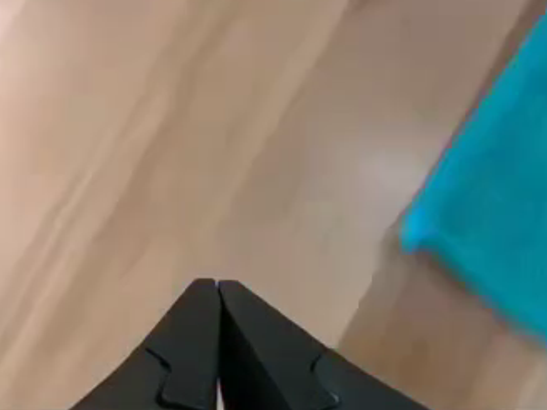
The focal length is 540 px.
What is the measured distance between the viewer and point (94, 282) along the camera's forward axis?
14.8cm

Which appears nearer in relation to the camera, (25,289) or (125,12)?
(25,289)

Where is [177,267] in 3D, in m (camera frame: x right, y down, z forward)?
(-0.027, 0.018, 0.150)

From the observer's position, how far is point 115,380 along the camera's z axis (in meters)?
0.062

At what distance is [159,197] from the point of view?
0.505 feet

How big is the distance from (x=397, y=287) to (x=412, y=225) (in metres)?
0.017

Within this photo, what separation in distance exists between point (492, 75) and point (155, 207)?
0.338ft

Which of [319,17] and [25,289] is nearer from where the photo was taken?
[25,289]

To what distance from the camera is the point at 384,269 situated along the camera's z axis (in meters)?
0.153

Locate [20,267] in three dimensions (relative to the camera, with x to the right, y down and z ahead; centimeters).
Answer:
(-7.3, 1.8, 14.7)

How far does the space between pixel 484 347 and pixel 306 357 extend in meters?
0.093

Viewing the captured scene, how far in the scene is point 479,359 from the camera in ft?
0.490

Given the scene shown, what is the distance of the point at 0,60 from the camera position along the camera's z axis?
16.1 centimetres

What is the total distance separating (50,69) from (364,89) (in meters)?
0.095

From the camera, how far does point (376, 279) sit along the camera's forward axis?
0.500ft

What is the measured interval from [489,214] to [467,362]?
1.57 inches

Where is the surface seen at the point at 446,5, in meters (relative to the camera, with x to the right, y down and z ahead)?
(0.050, -0.059, 0.171)

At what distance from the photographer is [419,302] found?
0.152 metres

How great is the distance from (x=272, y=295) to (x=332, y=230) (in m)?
0.025

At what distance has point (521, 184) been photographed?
0.160 m
